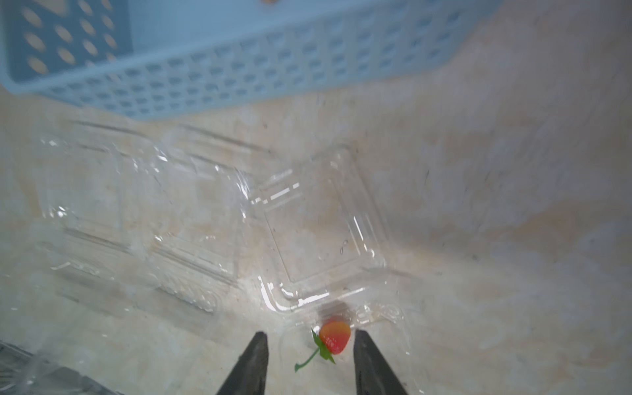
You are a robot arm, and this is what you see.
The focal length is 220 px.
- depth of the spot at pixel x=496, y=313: 6.2in
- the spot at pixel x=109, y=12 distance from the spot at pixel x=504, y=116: 12.6in
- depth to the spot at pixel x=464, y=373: 6.5in
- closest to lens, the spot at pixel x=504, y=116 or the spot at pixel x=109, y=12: The spot at pixel x=504, y=116
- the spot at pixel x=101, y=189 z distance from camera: 8.8in
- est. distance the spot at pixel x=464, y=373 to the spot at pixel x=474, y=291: 2.3in
